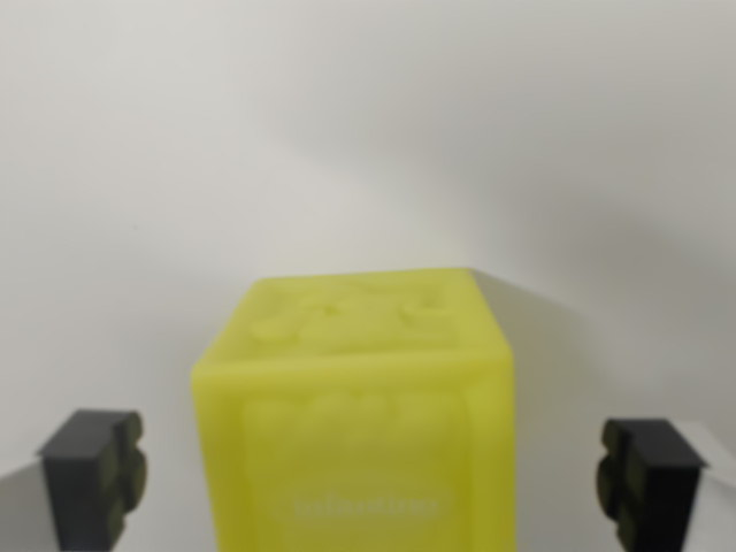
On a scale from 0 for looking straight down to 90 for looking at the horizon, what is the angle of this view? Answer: About 15°
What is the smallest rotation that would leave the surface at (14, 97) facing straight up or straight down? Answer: About 0°
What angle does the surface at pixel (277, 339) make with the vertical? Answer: About 5°
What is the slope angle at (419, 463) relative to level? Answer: About 2°
